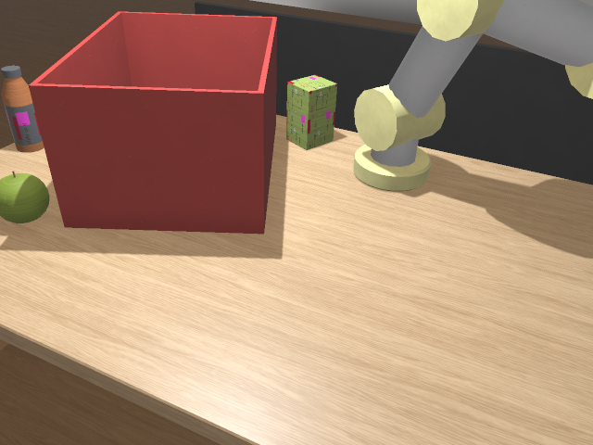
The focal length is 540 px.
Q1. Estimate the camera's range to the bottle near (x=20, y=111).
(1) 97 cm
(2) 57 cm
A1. 1

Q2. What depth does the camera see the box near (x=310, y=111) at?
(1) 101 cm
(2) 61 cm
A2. 1

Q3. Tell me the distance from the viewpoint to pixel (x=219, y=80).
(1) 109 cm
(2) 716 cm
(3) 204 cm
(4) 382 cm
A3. 1

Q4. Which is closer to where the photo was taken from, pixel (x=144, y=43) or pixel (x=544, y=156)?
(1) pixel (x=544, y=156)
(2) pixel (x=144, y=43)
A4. 2

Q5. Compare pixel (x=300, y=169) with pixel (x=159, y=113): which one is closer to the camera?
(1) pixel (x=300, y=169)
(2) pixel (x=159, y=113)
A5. 2

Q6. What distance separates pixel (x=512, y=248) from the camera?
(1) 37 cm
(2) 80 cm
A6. 2

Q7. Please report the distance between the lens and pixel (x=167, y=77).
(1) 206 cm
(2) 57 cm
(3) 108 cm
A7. 3

